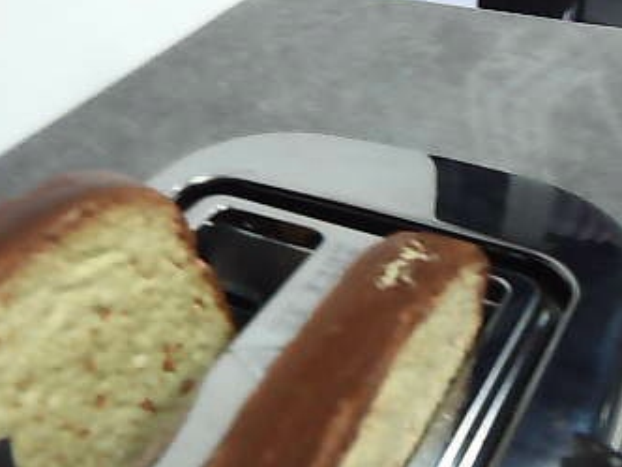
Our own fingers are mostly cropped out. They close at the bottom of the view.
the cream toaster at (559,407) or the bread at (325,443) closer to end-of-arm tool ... bread
